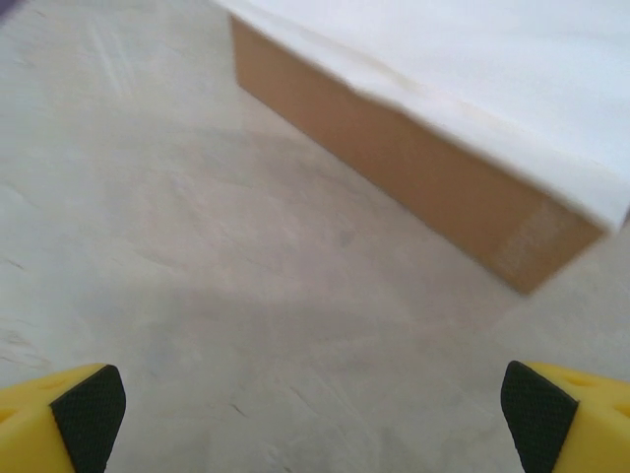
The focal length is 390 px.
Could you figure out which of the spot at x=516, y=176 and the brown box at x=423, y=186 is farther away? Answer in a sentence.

As for the spot at x=516, y=176 and the brown box at x=423, y=186, the farther away is the brown box at x=423, y=186.

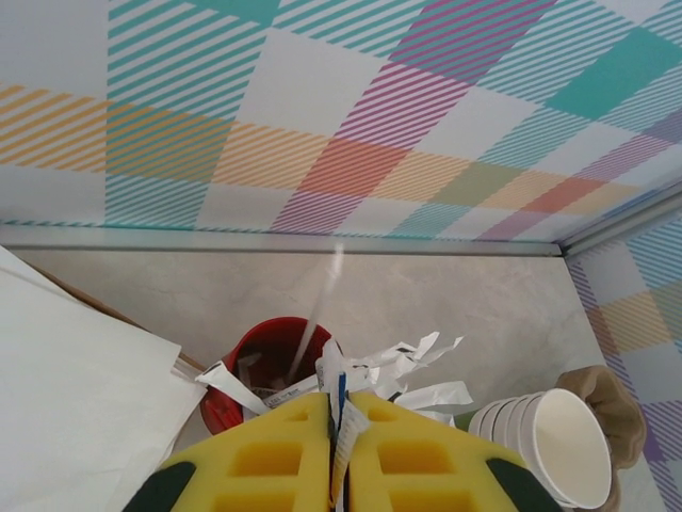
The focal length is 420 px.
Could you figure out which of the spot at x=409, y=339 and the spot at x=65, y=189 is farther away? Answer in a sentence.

As for the spot at x=409, y=339 and the spot at x=65, y=189, the farther away is the spot at x=409, y=339.

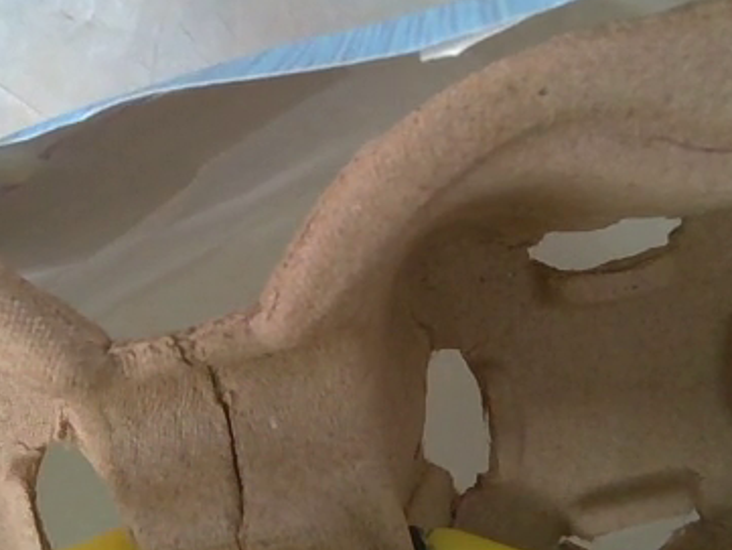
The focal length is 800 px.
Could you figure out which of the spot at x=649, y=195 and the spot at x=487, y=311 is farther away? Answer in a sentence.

As for the spot at x=649, y=195 and the spot at x=487, y=311, the farther away is the spot at x=487, y=311.

